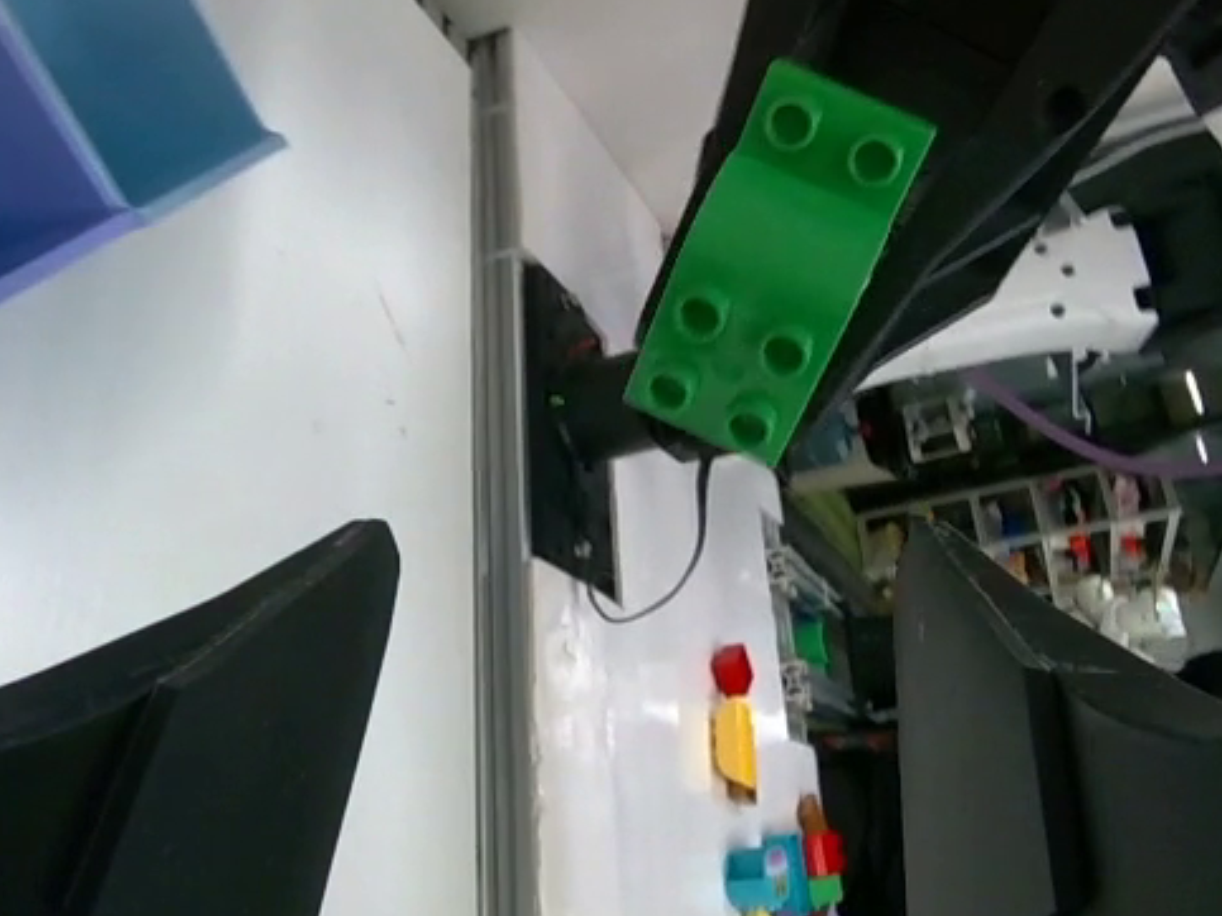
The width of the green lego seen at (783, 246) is 31mm.
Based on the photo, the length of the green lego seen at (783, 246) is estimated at 67mm.
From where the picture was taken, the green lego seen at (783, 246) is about 172mm away.
